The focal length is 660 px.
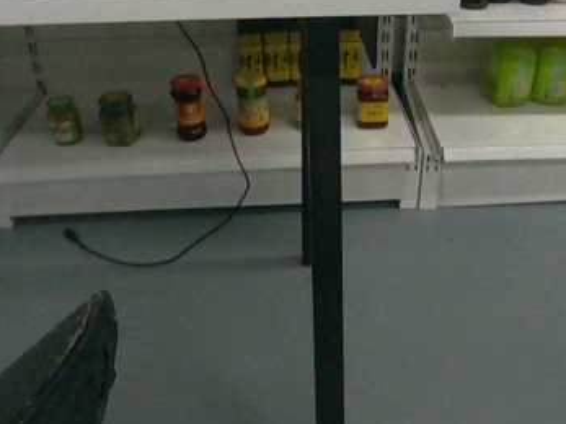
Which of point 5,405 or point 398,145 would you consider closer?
point 5,405

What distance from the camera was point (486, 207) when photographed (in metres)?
1.497

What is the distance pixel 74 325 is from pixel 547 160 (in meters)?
1.456

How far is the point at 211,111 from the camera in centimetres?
156.0

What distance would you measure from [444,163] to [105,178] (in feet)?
2.404

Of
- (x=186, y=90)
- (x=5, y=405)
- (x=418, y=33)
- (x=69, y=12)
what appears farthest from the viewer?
(x=418, y=33)

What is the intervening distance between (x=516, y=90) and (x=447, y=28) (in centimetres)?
30.0

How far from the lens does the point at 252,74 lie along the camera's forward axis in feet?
4.655

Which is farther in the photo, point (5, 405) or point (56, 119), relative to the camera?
point (56, 119)

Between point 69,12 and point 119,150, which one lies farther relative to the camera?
point 119,150

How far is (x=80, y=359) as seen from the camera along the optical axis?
88mm

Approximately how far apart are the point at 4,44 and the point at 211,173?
68.2 cm

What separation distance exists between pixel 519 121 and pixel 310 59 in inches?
38.56

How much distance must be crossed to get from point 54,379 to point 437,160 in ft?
4.538

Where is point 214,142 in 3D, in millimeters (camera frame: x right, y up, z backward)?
(-148, 154, -1441)

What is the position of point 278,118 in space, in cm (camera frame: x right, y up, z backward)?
(-1.0, 22.1, -152.1)

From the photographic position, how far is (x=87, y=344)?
91mm

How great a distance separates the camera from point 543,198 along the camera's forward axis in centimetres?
148.4

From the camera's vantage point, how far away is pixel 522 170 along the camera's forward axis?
1433mm

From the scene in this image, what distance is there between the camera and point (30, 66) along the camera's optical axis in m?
1.683

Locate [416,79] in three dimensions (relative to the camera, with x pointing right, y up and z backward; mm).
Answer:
(352, 351, -1686)

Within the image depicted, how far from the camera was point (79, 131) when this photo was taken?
1470 mm

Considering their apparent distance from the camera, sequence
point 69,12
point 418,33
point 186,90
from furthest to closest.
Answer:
point 418,33
point 186,90
point 69,12
